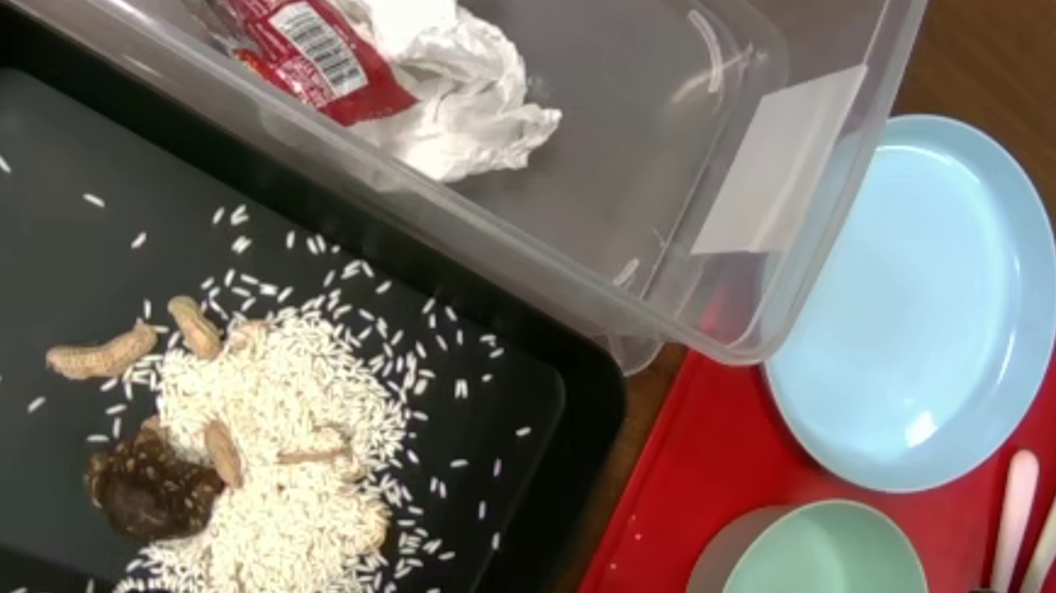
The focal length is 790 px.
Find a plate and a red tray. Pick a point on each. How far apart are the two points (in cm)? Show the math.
Plate: at (906, 365), depth ≈ 41.2 cm
Red tray: at (728, 467), depth ≈ 37.7 cm
Offset across the image ≈ 11.1 cm
Depth offset = 41.2 − 37.7 = 3.5 cm
Straight-line distance = √(offset across the image² + depth offset²) = √(11.1² + 3.5²) = 11.6 cm
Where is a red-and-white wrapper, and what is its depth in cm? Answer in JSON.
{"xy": [285, 32], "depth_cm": 24.7}
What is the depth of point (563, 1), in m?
0.34
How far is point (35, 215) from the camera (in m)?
0.27
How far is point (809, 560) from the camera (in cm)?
39.2
